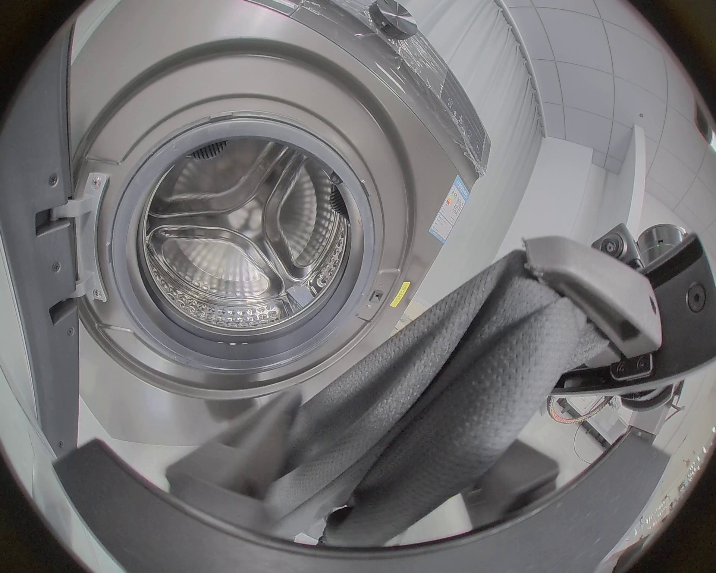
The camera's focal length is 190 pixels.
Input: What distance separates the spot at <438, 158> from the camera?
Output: It's about 0.235 m away.
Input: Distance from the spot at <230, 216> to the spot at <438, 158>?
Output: It comes to 0.433 m.
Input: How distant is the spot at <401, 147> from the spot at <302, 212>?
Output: About 0.346 m, straight-line.
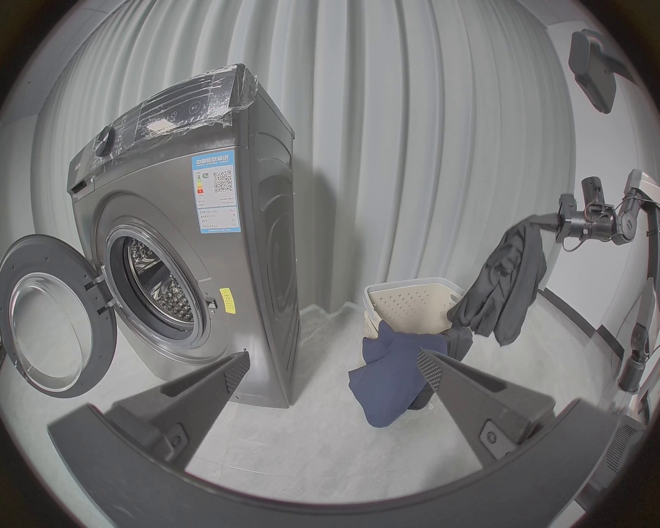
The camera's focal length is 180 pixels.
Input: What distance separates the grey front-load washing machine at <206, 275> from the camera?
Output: It's about 0.267 m away.
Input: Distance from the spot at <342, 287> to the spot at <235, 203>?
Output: It comes to 0.789 m.
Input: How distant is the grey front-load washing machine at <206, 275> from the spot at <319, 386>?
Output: About 0.573 m, straight-line.
